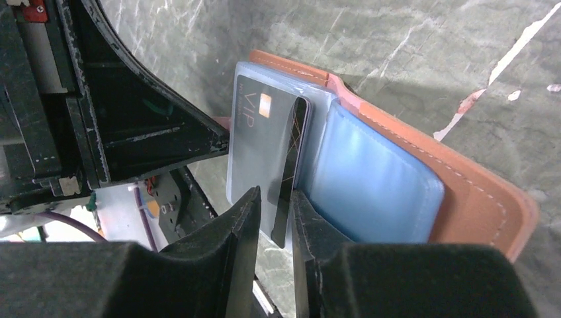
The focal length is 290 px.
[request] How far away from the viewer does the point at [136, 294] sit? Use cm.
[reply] From where the picture was taken, the point at [136, 294] is about 3.1 cm away.
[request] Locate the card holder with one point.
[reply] [476, 199]
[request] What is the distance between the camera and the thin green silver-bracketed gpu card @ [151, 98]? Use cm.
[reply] I don't see the thin green silver-bracketed gpu card anywhere in the frame.
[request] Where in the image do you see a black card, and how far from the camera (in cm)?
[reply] [294, 152], 13.6 cm
